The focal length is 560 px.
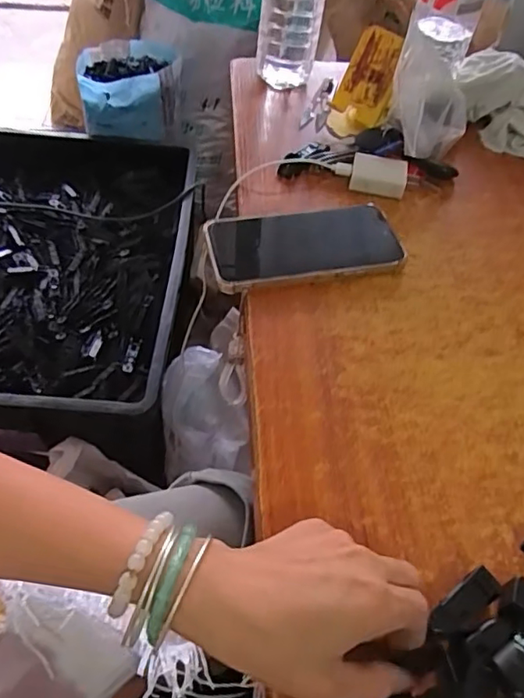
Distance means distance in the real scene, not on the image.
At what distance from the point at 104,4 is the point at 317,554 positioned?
130.4cm

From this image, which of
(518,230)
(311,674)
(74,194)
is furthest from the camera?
(74,194)

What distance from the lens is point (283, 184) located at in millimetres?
558

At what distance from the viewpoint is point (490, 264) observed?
50.8 cm

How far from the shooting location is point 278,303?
458mm

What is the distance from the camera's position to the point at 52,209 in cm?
98.3

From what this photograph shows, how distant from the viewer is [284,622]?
0.824ft

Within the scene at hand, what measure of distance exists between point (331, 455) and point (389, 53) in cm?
42.2

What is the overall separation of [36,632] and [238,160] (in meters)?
0.446

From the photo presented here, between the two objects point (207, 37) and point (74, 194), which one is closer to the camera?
point (74, 194)

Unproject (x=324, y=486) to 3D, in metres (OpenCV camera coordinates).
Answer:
(0.040, 0.088, 0.367)

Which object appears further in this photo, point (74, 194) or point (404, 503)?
point (74, 194)

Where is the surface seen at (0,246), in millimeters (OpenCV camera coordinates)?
(-438, -173, 928)

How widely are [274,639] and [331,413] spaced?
0.176 metres

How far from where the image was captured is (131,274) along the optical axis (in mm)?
911

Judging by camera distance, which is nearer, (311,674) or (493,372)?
(311,674)

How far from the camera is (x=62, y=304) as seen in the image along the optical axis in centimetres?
86.4

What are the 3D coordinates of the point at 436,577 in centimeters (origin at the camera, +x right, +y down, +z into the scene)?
(10.2, 13.4, 34.0)

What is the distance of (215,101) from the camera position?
1197mm

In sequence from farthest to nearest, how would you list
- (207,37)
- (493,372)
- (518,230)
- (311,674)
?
(207,37) → (518,230) → (493,372) → (311,674)

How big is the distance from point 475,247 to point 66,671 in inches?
18.86

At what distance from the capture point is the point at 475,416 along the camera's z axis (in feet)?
1.354

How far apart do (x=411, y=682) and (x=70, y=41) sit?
1.528 m
